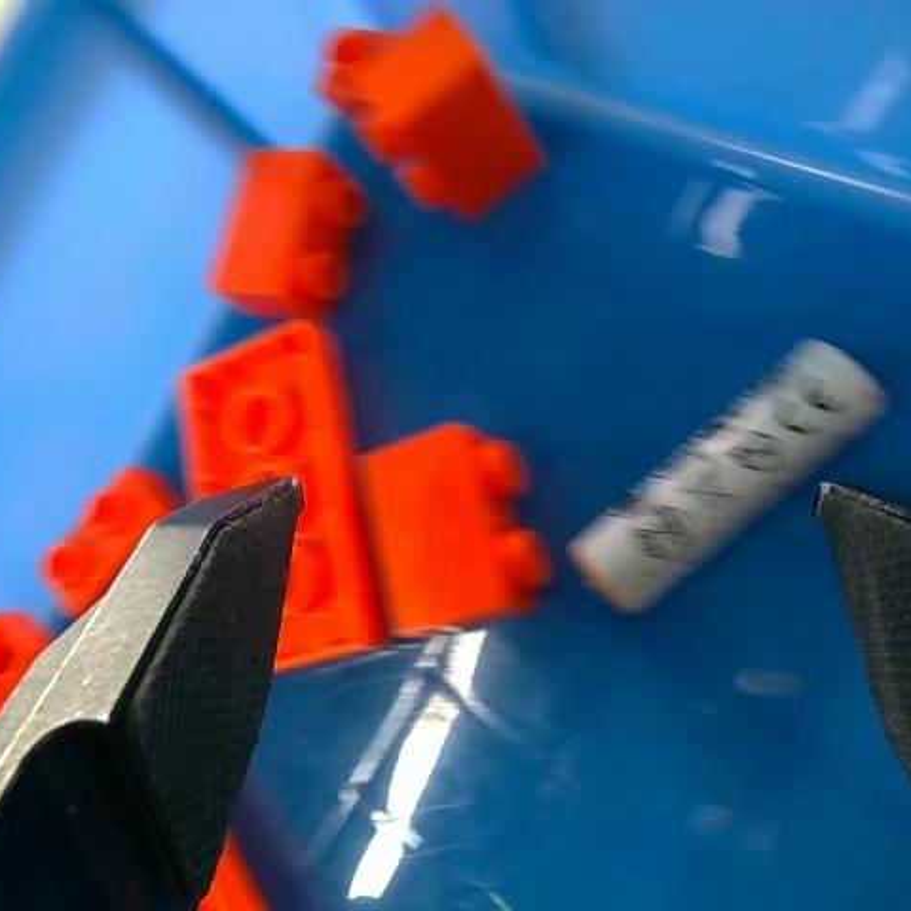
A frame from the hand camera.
Tip to tip, the battery measures about 5.0 cm.
In reality, the battery is 1.5 cm wide.
The distance between the lens and the battery is 10.9 cm.
